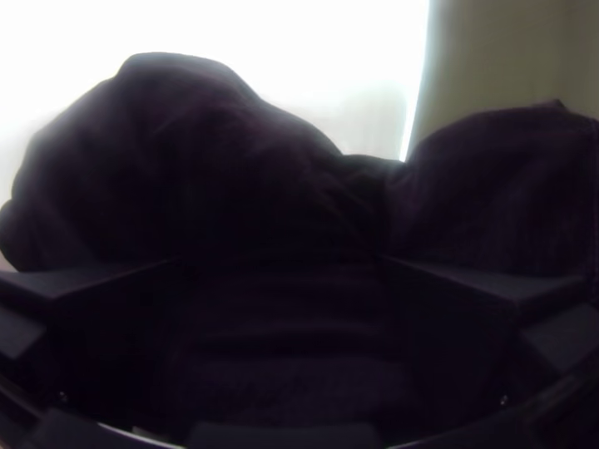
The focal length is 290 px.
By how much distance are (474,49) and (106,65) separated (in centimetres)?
82.2

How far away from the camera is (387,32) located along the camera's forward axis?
463 mm

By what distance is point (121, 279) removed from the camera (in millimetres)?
60

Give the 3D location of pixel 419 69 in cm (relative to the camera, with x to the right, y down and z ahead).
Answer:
(27.5, -33.7, 52.9)

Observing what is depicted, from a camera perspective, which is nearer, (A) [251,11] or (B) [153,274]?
(B) [153,274]

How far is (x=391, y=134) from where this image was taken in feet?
2.007

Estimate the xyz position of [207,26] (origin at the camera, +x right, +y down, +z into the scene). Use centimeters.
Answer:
(-15.3, -32.8, 37.5)

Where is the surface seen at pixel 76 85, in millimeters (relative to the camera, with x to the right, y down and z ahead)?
(-393, -233, 343)

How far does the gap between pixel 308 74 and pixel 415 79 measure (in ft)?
0.846

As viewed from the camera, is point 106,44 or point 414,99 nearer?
point 106,44

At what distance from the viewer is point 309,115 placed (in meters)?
0.530

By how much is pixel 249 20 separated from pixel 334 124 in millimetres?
268

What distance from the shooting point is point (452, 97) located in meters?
0.596

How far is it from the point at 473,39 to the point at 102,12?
32.16 inches

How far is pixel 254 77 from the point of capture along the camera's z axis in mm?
455

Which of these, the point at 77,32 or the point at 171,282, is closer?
the point at 171,282

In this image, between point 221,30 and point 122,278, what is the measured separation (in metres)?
0.479

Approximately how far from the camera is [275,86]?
476 mm

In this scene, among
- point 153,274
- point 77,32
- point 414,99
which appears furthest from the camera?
point 414,99

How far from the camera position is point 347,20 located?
1.414ft

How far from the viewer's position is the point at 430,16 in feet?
1.484

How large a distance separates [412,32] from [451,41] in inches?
4.88

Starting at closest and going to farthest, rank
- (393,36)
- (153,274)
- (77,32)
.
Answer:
(153,274) < (77,32) < (393,36)
